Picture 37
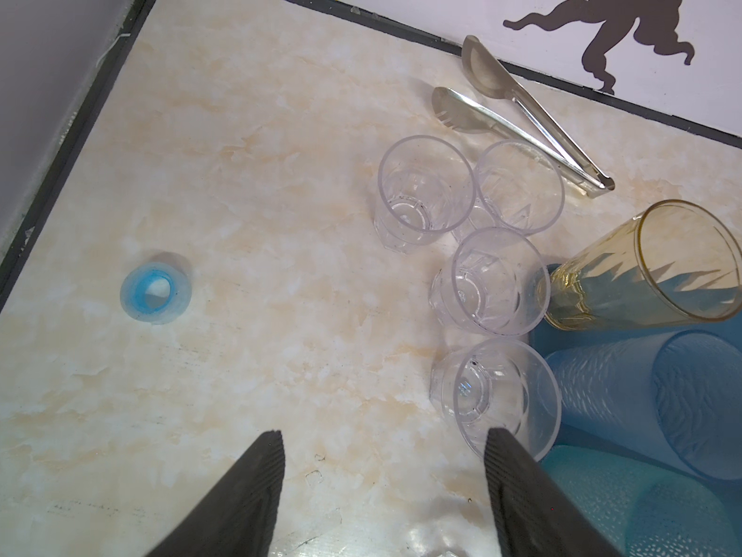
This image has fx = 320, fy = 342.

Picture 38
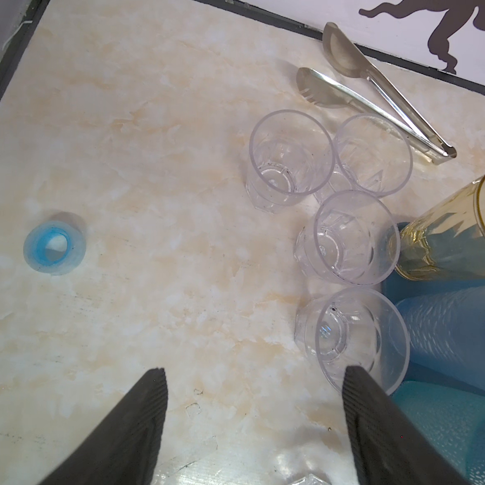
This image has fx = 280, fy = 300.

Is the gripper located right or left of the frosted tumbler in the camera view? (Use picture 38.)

left

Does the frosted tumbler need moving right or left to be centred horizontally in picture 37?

left

